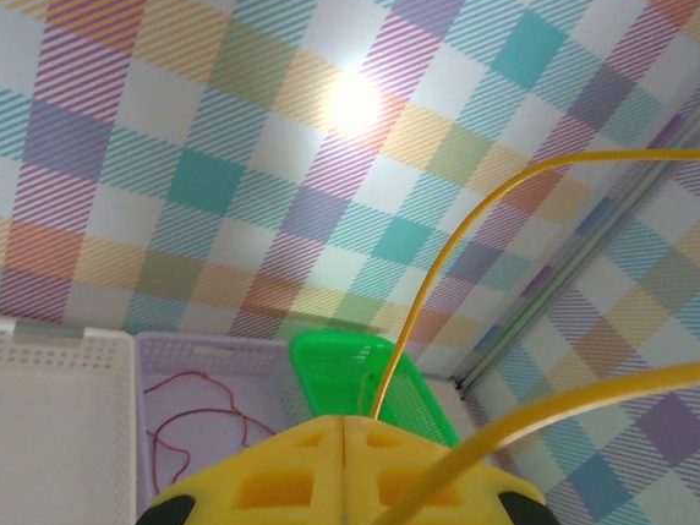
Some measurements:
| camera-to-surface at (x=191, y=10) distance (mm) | 532 |
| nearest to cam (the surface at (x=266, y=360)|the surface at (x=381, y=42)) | surface at (x=381, y=42) |
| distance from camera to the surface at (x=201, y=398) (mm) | 742 |
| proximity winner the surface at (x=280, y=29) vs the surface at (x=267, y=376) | surface at (x=280, y=29) |
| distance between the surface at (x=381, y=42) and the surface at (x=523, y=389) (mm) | 778 |
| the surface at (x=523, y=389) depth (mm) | 1042 |
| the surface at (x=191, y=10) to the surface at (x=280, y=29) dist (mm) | 103 |
